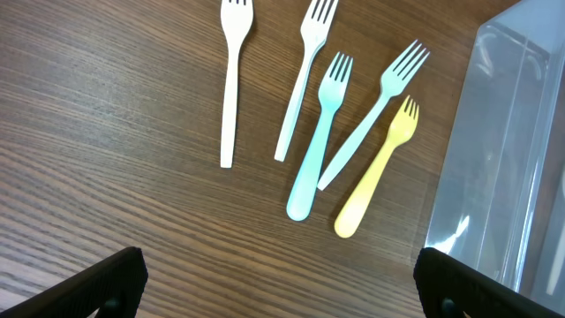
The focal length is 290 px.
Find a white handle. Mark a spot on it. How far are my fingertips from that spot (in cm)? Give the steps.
Where the fingertips would meet: at (279, 260), depth ≈ 9.5 cm
White handle: at (293, 110), depth ≈ 26.2 cm
Forward = object depth − fingertip depth = 26.2 − 9.5 = 16.7 cm
Right of the fingertips ≈ 1.1 cm
Down from the fingertips ≈ -7.8 cm
Distance = √(forward² + right² + down²) = √(16.7² + 1.1² + (-7.8)²) = 18.5 cm
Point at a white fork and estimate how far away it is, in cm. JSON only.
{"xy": [238, 27], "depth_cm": 24.7}
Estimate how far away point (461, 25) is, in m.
0.326
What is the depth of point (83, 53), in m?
0.226
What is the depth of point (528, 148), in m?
0.339
